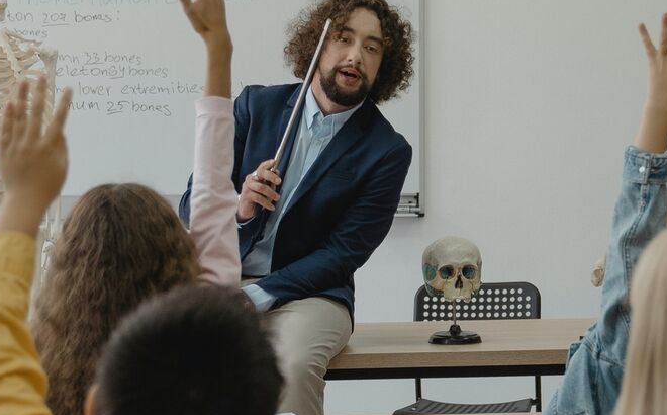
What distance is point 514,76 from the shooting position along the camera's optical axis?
4.35 meters

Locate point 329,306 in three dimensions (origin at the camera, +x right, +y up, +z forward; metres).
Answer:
(-0.01, -0.26, 3.04)

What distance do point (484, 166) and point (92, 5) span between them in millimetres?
1568

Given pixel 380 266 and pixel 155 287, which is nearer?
pixel 155 287

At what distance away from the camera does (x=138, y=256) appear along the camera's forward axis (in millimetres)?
1592

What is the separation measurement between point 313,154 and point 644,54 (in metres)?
1.60

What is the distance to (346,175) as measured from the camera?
127 inches

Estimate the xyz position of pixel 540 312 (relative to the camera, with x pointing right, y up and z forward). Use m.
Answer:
(0.70, -0.36, 3.99)

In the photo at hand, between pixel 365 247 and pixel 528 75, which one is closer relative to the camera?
pixel 365 247

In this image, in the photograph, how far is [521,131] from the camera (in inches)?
172

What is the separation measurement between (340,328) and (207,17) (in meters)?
1.44

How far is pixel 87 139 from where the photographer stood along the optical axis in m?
4.29

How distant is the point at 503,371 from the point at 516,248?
1.50 metres

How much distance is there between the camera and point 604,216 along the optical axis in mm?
4431

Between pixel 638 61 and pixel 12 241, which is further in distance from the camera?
pixel 638 61

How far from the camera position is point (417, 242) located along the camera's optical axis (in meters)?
4.38

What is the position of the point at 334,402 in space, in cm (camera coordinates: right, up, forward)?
(0, -74, 447)

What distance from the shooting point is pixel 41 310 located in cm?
162

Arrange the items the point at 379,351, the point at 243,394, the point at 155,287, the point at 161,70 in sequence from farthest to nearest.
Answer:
1. the point at 161,70
2. the point at 379,351
3. the point at 155,287
4. the point at 243,394

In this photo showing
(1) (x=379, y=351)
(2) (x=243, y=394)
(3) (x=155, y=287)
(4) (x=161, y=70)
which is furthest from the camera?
(4) (x=161, y=70)

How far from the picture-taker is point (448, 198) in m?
4.38

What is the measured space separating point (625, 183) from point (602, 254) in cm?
286

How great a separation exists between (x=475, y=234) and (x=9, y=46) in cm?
190
